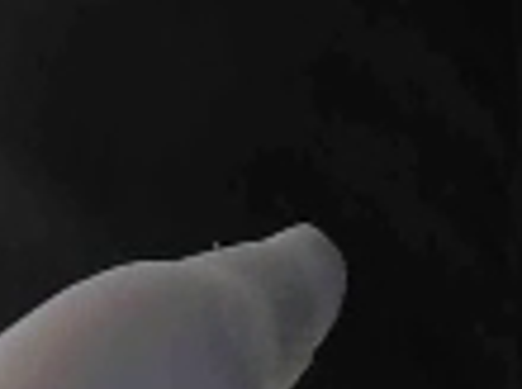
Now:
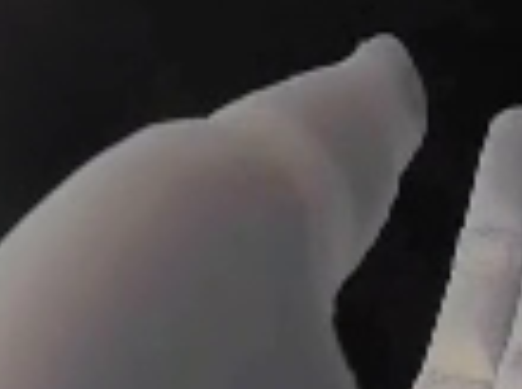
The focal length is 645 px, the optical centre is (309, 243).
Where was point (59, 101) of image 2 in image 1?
[42, 70]
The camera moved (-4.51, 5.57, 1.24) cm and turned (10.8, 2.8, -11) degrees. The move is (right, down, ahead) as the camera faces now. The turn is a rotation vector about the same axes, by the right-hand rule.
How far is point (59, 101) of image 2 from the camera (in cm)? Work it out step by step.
Same point in image 1: (42, 70)
Lens distortion: too large to triangulate
Depth ≈ 93.1 cm
